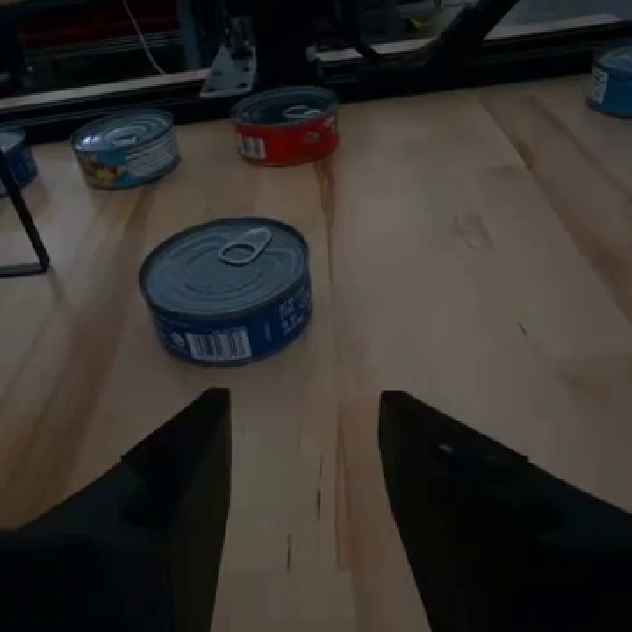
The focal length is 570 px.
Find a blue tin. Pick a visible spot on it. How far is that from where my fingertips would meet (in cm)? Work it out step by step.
Where the fingertips would meet: pixel (314, 420), depth ≈ 11.0 cm
Blue tin: pixel (225, 290), depth ≈ 26.4 cm
Forward = object depth - fingertip depth = 26.4 - 11.0 = 15.4 cm
Right of the fingertips ≈ -2.7 cm
Down from the fingertips ≈ -3.3 cm
Distance = sqrt(forward^2 + right^2 + down^2) = sqrt(15.4^2 + (-2.7)^2 + (-3.3)^2) = 16.0 cm
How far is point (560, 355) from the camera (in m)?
0.242
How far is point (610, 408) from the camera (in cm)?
21.8
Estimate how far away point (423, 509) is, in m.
0.085
